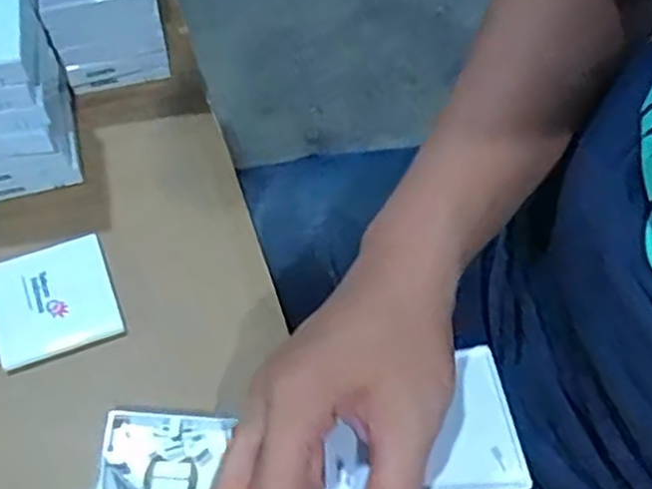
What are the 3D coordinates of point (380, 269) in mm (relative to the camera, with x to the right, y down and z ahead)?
(24, 12, 344)

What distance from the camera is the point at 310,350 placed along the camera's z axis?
317 millimetres

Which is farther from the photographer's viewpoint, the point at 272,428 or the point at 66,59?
the point at 66,59

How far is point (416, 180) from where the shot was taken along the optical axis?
37.5 cm

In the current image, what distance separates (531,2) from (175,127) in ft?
1.00

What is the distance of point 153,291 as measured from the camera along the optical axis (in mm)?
549

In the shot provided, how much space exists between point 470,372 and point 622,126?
0.14 m

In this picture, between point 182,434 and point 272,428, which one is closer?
point 272,428

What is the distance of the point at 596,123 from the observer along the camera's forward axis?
0.40 metres

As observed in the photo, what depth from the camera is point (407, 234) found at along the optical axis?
1.150 feet

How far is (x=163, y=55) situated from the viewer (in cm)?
59.2

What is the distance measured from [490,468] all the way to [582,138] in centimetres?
18.7

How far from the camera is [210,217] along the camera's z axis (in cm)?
55.4

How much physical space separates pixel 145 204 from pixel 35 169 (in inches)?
3.37

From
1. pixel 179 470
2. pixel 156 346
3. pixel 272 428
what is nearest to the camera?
pixel 272 428

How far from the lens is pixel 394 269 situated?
0.34 metres

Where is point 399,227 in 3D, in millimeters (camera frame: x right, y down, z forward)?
(34, -8, 356)

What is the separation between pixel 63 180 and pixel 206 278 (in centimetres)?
13.7

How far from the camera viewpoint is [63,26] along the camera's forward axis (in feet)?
1.74

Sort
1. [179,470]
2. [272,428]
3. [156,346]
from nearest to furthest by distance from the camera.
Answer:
[272,428] → [179,470] → [156,346]

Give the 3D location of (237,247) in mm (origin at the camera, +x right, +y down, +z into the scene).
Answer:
(-69, 3, 553)

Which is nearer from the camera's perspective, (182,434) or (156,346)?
(182,434)

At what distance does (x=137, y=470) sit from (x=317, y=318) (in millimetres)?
188
